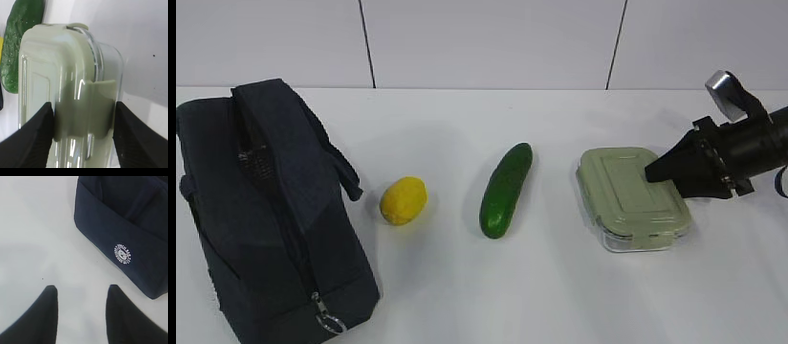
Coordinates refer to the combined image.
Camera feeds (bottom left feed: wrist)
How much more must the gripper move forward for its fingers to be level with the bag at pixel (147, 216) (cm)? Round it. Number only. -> 20
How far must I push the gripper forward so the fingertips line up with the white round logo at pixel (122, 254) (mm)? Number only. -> 232
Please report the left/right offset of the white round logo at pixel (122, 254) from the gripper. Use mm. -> right by 68
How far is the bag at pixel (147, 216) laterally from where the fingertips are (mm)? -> right by 89
